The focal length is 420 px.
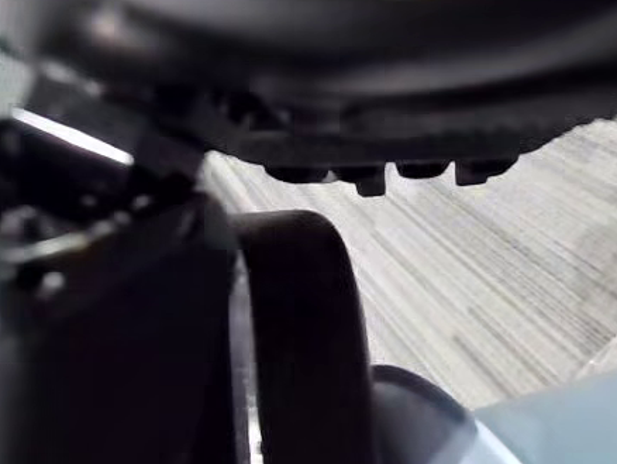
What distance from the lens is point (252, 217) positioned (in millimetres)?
100

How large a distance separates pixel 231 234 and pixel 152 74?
2.7cm

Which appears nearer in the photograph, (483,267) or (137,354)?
(137,354)

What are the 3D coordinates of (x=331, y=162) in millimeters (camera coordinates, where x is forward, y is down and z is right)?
(78, -12, 4)

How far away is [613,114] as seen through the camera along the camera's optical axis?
58 millimetres

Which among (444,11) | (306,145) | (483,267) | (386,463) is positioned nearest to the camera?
(444,11)

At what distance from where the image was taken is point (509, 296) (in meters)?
0.709

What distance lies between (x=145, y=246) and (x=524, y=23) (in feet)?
0.164

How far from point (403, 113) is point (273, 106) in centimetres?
1.7

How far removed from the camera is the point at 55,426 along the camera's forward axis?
0.048 metres

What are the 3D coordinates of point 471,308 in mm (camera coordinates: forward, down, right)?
(770, 145, 306)

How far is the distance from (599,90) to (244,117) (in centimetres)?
4.6

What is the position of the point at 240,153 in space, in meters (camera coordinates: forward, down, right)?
(0.071, -0.012, -0.011)

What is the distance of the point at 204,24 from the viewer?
0.155 feet

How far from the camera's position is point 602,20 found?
4.4cm

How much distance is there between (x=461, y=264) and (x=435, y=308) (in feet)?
0.355

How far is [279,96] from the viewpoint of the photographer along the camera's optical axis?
0.182 feet

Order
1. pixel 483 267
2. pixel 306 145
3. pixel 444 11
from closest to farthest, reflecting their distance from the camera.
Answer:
pixel 444 11, pixel 306 145, pixel 483 267

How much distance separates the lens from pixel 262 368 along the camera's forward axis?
0.282 ft

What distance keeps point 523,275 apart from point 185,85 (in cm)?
75.0

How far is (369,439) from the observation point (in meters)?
0.097

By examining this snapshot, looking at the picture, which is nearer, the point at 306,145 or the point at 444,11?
the point at 444,11

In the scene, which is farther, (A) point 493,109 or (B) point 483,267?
(B) point 483,267
